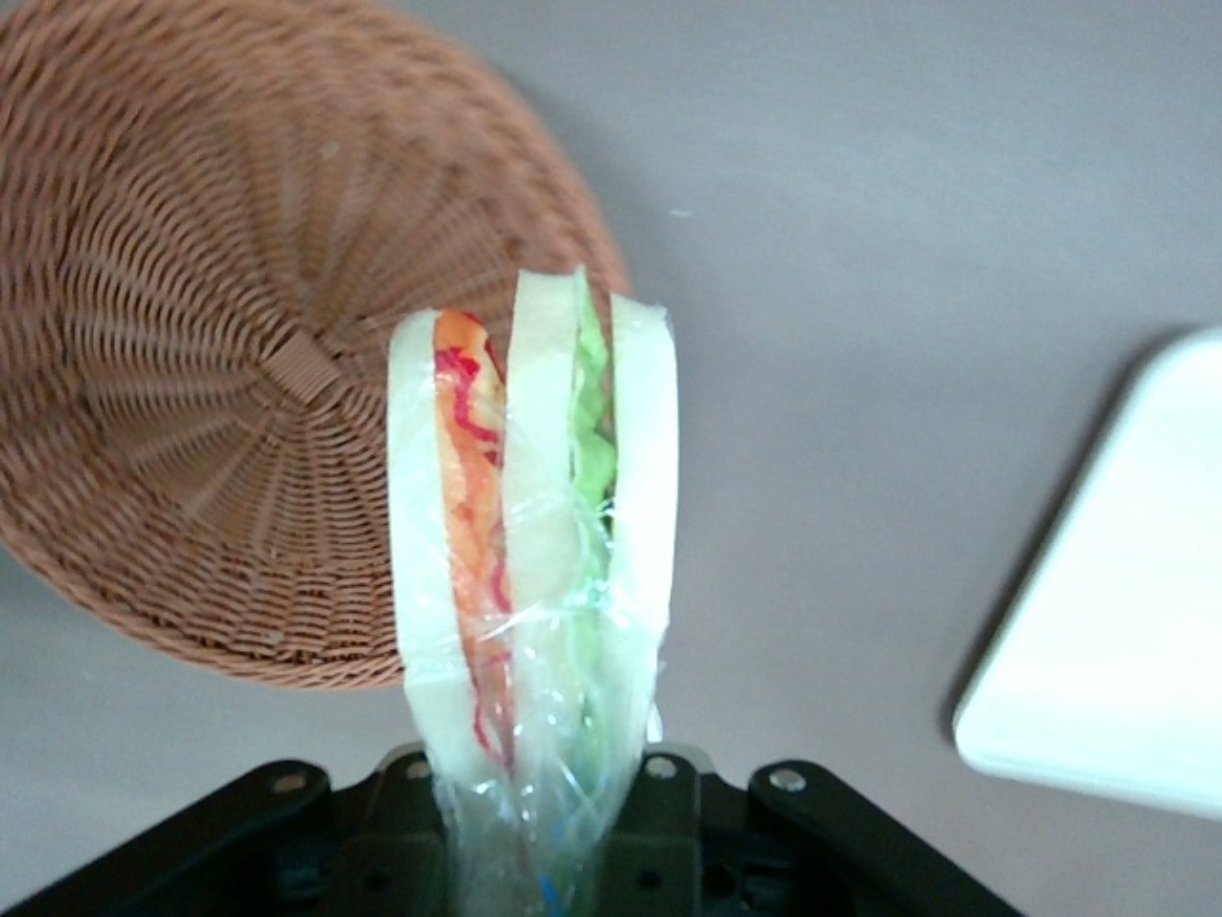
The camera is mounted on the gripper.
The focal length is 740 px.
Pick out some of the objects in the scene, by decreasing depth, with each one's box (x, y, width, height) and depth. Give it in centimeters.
1. white plastic tray: [955, 331, 267, 489]; 41.0 cm
2. brown wicker basket: [0, 0, 626, 688]; 30.7 cm

